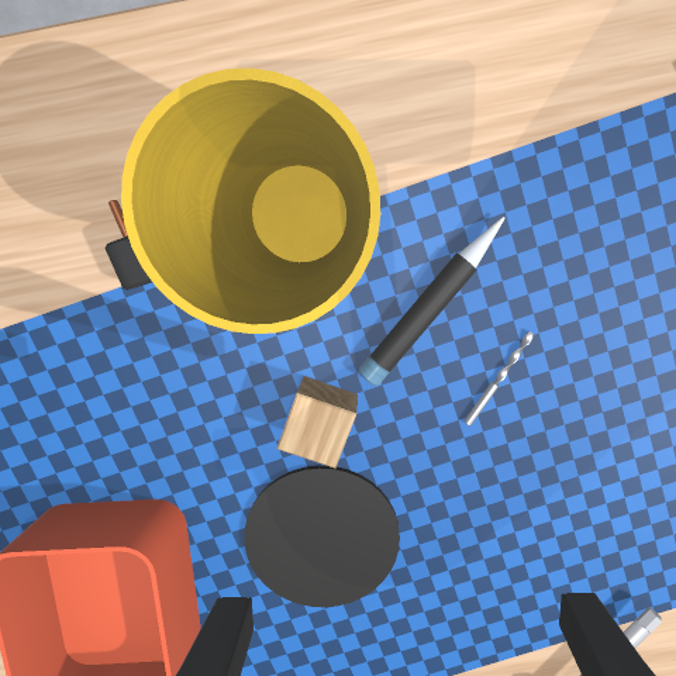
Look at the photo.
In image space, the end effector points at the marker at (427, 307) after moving up.
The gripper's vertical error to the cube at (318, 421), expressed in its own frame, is 0.9 cm up.
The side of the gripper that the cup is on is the left.
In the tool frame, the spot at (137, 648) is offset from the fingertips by 15.1 cm to the left, 14.6 cm down and 13.9 cm forward.
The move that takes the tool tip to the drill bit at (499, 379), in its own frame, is 5.9 cm to the right, 2.1 cm up and 14.3 cm forward.
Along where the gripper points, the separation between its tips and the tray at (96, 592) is 14.0 cm.
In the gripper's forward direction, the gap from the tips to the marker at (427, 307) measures 13.3 cm.
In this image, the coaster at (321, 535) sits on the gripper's left.
